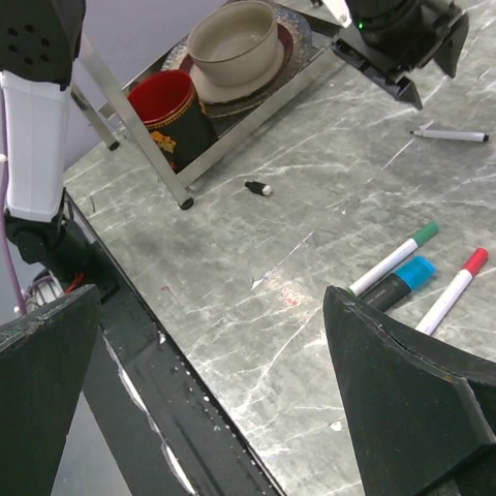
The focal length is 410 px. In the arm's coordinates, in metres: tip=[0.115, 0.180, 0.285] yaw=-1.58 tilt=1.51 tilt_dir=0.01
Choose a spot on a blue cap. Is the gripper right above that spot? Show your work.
Blue cap: at (419, 269)
Going straight down, the gripper lands at: (344, 440)
Gap right in the image ≈ 0.101 m
Gap up in the image ≈ 0.147 m
Image right, in the arm's axes = (cos(yaw), sin(yaw)) = (cos(-1.58), sin(-1.58)) = (-0.009, -1.000)
Image up, in the arm's axes = (-sin(yaw), cos(yaw)) = (1.000, -0.009)
Move = gap right × image right + gap up × image up = 0.101 × (-0.009, -1.000) + 0.147 × (1.000, -0.009) = (0.146, -0.102) m
New position = tip + move = (0.115, 0.180) + (0.146, -0.102) = (0.261, 0.078) m
Length of the move = √(0.146² + (-0.102)²) = 0.178 m
Lined up (within 0.02 m)? 0.178 ≥ 0.02, so no
